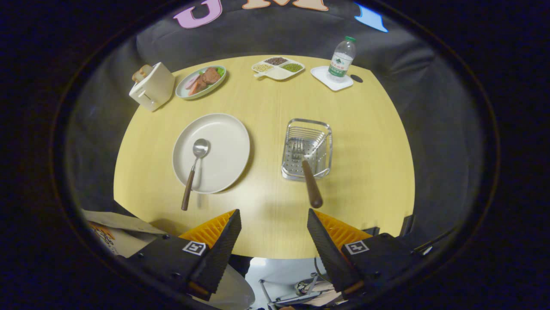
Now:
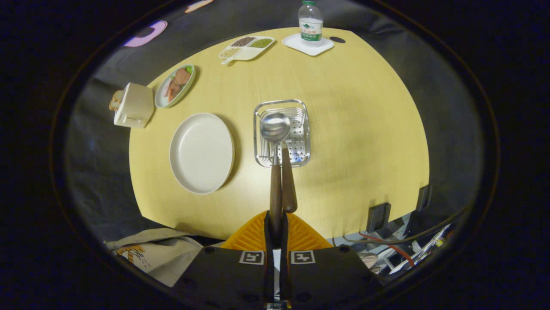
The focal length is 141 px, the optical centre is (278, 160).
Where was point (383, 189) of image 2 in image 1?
[374, 215]
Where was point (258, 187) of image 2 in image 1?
[260, 199]
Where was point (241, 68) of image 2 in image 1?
[269, 85]
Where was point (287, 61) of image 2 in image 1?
[312, 91]
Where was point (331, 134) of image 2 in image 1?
[337, 161]
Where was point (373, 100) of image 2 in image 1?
[375, 138]
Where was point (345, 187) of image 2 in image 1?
[341, 210]
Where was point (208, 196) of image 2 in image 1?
[203, 196]
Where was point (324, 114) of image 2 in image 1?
[334, 143]
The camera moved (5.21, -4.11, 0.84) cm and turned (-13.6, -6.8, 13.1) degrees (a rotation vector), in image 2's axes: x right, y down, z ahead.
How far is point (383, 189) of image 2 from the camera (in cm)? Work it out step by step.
Same point in image 1: (374, 215)
Lens distortion: too large to triangulate
Depth by eye ≈ 25.0 cm
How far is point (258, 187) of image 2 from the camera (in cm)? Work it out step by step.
Same point in image 1: (260, 199)
Lens distortion: too large to triangulate
Depth by eye ≈ 29.1 cm
